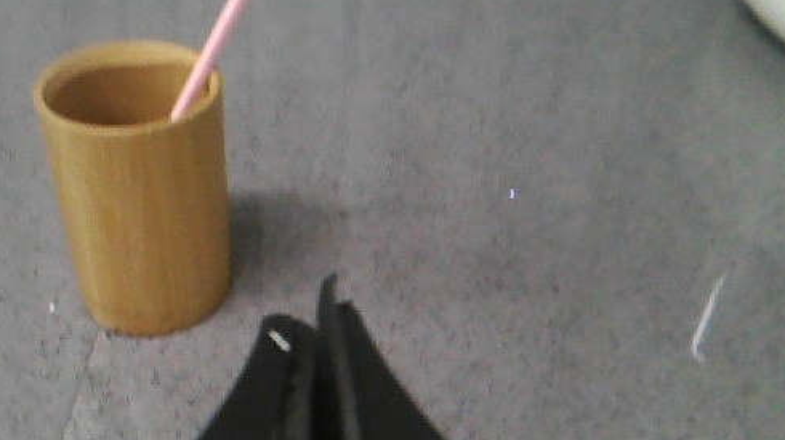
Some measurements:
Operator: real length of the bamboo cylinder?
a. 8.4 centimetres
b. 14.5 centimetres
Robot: b.
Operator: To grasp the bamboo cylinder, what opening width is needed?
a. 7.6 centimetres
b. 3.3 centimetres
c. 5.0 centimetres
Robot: a.
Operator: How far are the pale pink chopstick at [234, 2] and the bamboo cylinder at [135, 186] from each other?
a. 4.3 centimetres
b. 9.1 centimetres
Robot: b.
